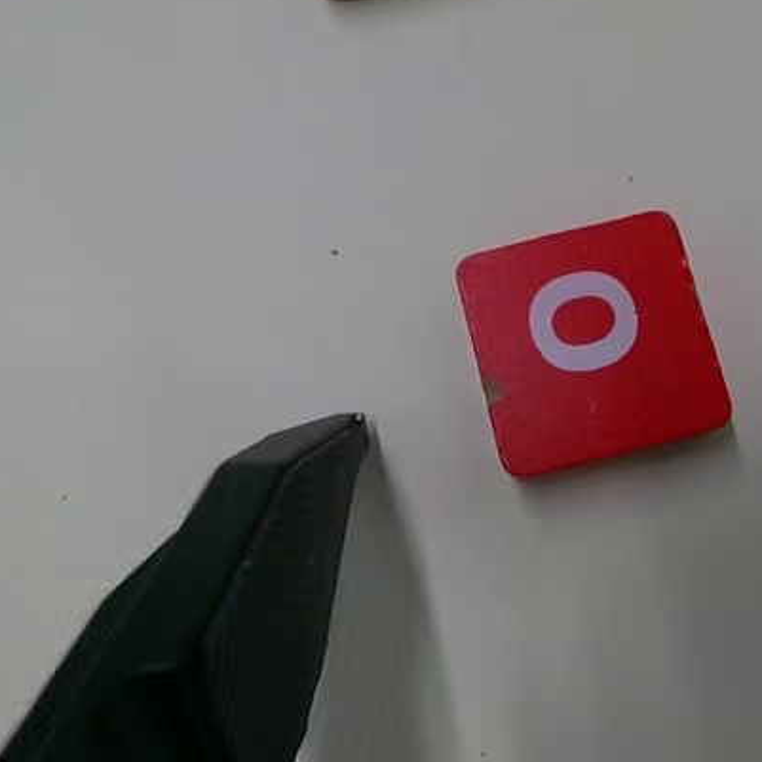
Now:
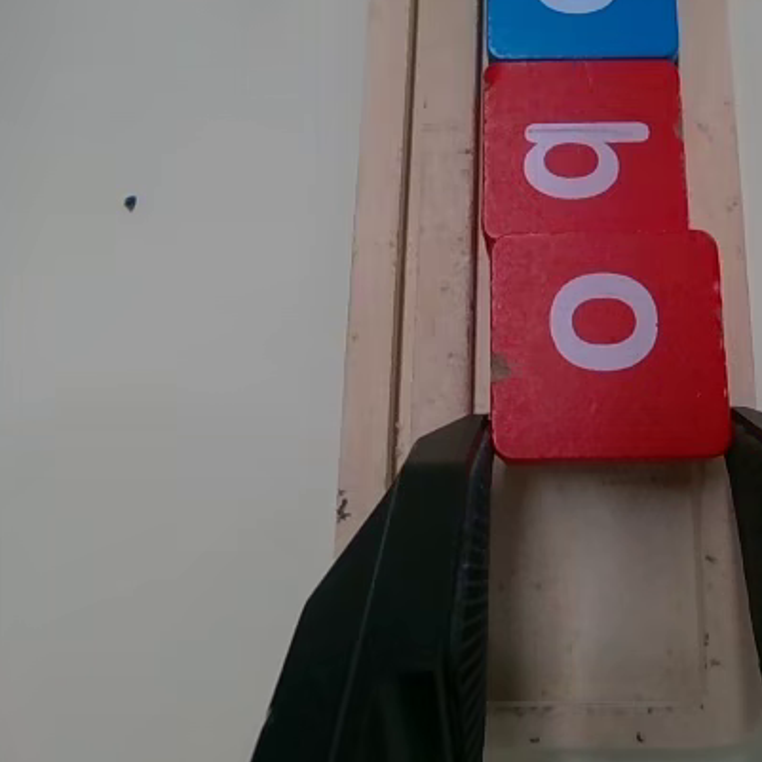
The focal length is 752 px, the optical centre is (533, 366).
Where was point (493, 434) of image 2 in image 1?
on the gripper
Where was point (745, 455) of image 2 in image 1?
on the gripper
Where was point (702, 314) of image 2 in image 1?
moved
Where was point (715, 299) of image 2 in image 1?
moved
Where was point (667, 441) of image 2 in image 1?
moved
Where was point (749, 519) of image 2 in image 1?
on the gripper
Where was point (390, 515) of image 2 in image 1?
on the gripper
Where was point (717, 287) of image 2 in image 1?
moved
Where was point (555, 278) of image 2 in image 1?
moved
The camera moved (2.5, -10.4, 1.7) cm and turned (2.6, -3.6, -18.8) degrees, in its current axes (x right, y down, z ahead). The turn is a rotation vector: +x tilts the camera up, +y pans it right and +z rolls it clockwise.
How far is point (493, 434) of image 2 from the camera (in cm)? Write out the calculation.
In image 1: it moves with the camera, so can't triangulate
Depth by eye ≈ 9.0 cm
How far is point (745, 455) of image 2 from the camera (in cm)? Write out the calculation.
In image 1: it moves with the camera, so can't triangulate
Depth by eye ≈ 9.0 cm
